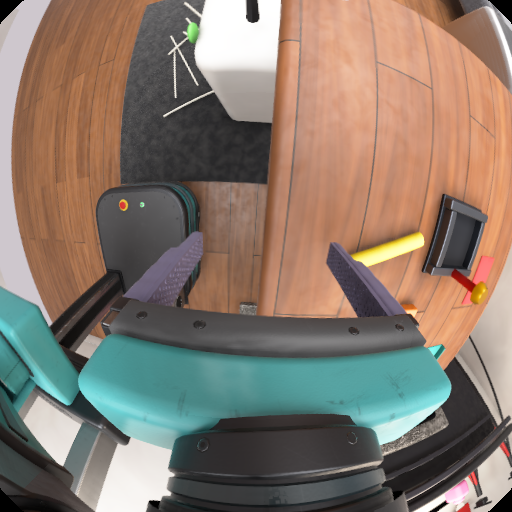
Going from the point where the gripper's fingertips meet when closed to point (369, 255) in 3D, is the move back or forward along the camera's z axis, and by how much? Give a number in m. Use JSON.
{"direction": "forward", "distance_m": 0.028}

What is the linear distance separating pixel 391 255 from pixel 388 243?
0.64 inches

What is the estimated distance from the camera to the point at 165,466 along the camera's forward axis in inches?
26.86

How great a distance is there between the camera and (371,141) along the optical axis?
0.644 ft

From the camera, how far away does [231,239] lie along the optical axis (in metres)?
1.077

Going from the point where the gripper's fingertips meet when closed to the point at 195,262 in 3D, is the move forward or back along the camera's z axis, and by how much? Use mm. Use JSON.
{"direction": "back", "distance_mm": 23}

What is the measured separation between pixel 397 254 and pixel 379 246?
0.029 m

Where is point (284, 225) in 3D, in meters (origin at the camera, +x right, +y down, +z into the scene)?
(0.034, -0.036, 0.243)

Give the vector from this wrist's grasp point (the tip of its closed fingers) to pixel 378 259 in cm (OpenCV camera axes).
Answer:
(14.6, 1.3, 2.6)

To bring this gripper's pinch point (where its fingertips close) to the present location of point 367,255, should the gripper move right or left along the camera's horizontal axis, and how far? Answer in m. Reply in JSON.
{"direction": "right", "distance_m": 0.130}

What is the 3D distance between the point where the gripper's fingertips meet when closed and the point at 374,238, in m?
0.153

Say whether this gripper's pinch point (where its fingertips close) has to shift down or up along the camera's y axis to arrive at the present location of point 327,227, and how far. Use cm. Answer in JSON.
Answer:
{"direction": "up", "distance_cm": 2.7}

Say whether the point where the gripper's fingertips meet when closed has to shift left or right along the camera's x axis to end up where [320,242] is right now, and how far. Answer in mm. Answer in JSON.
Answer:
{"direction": "right", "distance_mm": 70}

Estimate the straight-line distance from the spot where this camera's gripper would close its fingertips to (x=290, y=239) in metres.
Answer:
0.054

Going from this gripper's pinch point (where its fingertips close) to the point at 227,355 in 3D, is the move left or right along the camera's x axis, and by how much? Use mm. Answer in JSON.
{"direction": "left", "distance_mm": 19}

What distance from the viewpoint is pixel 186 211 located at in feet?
2.517

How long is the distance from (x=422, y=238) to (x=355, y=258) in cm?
10.9

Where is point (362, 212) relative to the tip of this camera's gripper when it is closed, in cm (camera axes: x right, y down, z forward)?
(12.2, -4.6, 2.5)

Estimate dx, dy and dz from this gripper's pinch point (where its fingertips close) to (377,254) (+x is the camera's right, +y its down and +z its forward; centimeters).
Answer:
(14.3, 0.6, 2.5)

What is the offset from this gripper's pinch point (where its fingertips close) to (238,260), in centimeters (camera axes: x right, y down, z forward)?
(-10.5, 3.3, 91.7)
